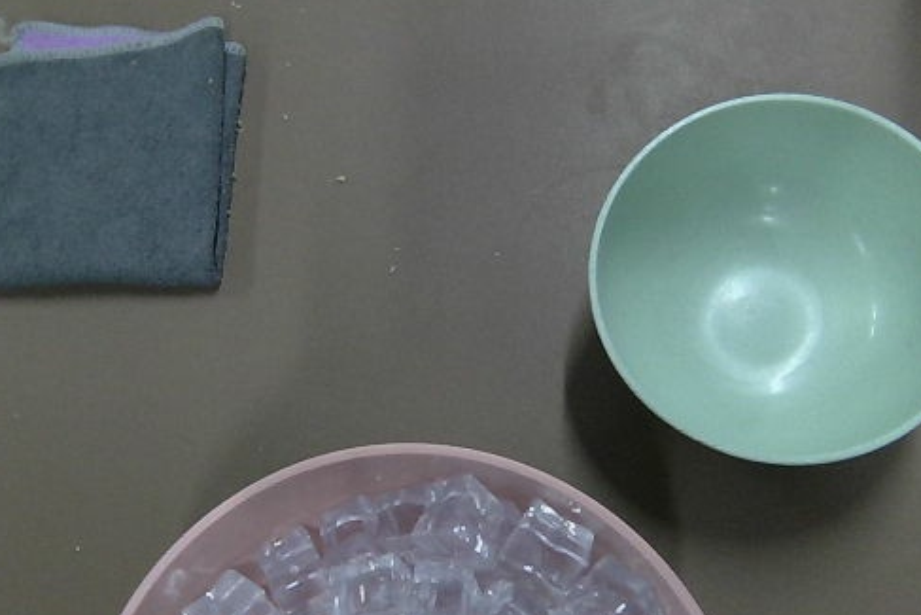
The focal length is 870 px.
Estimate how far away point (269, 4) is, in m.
0.42
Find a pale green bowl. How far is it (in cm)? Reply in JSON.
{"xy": [791, 271], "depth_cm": 35.6}
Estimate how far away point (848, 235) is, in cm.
34.5
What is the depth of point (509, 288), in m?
0.38
